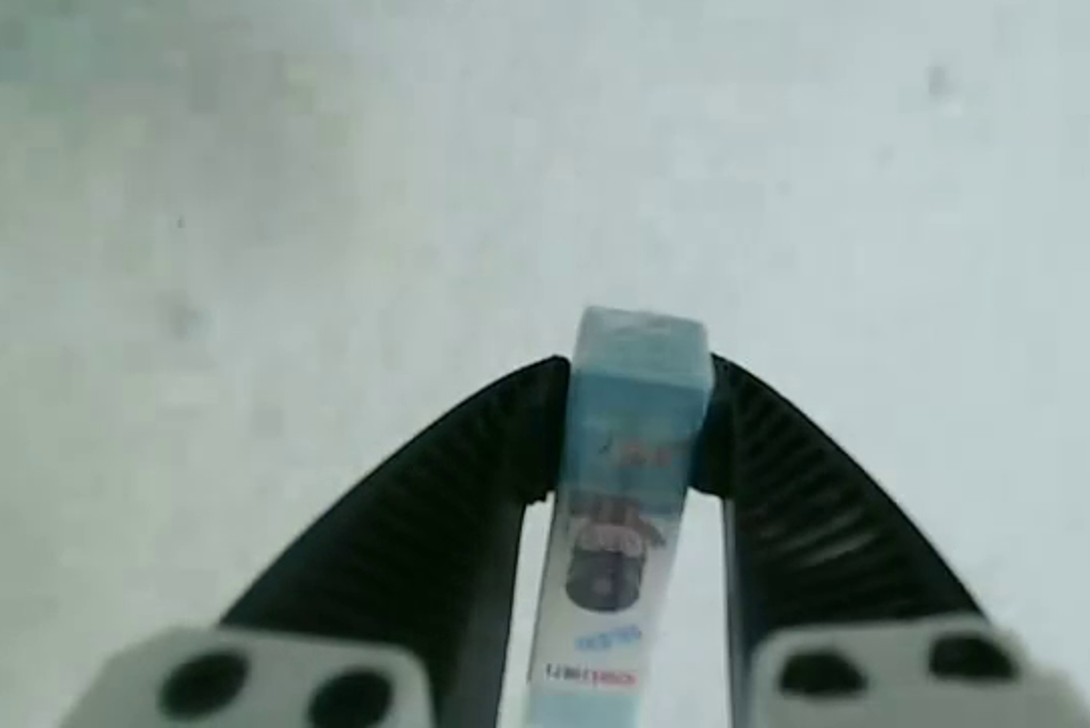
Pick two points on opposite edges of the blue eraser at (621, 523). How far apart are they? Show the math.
Real span ≈ 1.8 cm
Endpoints: (554, 514), (677, 532)
Span in pixels = √((677 − 554)² + (532 − 514)²) = 124 px
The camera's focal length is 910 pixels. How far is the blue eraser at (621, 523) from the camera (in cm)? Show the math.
Distance = focal length × real span ÷ span in pixels = 910 × 1.8 ÷ 124 = 13.2 cm
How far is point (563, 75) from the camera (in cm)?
27.0
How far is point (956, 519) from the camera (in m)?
0.336
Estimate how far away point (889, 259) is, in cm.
32.4
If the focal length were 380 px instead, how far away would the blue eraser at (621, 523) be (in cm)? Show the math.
Distance = focal length × real span ÷ span in pixels = 380 × 1.8 ÷ 124 = 5.5 cm
